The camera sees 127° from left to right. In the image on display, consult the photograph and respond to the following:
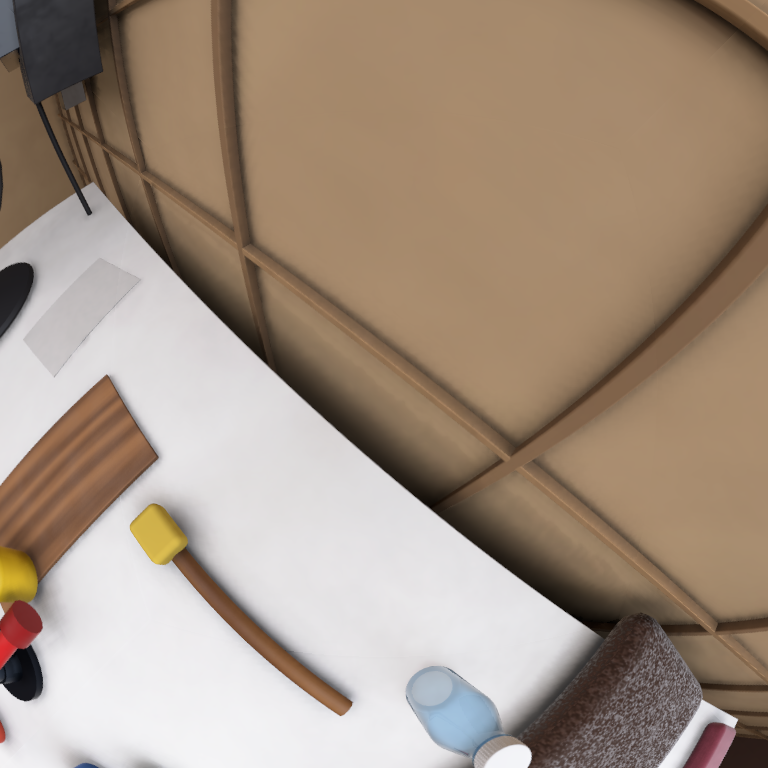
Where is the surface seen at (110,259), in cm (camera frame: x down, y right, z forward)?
(-23.7, -52.0, 48.8)

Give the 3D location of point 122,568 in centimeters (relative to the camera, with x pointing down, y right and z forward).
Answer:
(20.7, -29.3, 27.3)

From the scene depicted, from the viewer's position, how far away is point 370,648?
28.2cm

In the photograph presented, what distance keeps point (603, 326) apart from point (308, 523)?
12.70 inches

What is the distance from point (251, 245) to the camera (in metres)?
0.390

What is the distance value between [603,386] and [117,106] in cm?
91.5

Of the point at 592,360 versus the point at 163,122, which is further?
the point at 163,122

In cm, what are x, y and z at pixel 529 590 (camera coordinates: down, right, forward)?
(23.9, 16.8, 32.9)

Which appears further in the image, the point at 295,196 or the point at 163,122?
the point at 163,122

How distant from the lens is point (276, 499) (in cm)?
34.8

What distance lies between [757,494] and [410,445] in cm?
40.6

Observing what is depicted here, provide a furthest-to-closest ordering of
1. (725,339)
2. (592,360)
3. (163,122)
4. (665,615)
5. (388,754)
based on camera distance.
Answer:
1. (163,122)
2. (665,615)
3. (388,754)
4. (592,360)
5. (725,339)

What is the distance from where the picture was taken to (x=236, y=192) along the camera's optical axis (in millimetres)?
319

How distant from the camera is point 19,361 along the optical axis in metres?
0.358

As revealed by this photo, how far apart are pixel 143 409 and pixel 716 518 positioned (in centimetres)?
61.3

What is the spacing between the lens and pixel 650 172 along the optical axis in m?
0.103

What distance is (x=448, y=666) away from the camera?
0.914 feet

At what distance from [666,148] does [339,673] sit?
1.521 feet

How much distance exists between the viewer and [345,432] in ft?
2.040

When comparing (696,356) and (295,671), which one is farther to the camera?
(295,671)

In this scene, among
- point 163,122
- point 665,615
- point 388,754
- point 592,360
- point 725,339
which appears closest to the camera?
point 725,339

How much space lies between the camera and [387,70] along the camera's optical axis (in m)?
0.147

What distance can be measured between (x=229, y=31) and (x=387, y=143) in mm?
202
